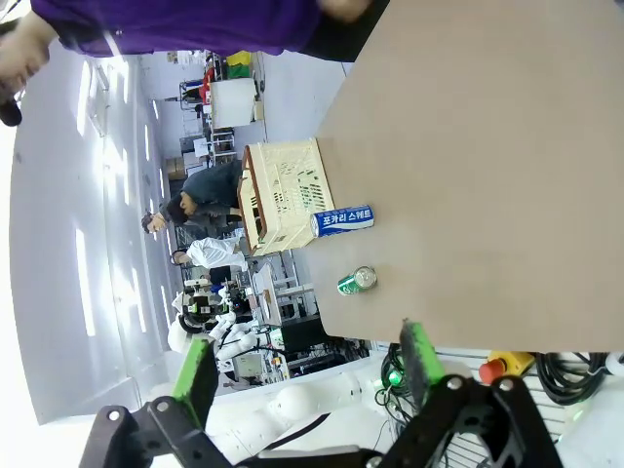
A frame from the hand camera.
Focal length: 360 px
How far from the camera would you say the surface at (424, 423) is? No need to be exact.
~8cm

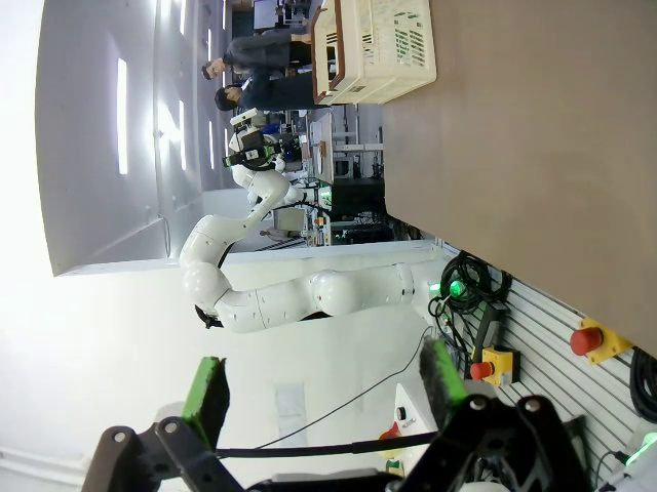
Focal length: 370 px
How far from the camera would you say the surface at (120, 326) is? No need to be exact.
~107cm

